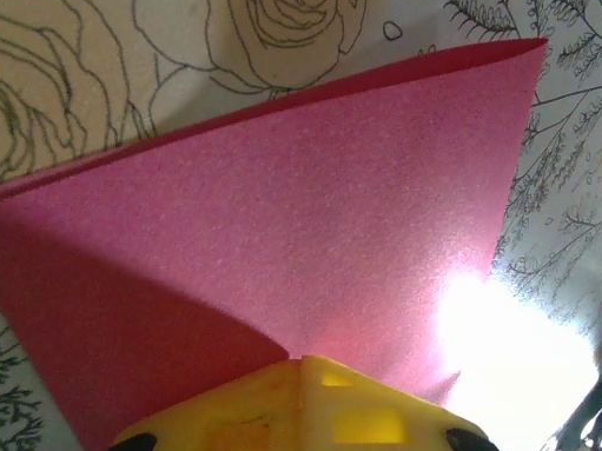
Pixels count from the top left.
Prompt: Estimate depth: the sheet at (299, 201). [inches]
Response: 2.8

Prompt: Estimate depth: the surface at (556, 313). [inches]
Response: 7.9

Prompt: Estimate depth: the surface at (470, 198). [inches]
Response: 3.9

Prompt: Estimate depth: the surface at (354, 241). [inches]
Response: 3.3

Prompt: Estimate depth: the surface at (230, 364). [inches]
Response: 3.1

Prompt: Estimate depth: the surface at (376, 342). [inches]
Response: 4.1

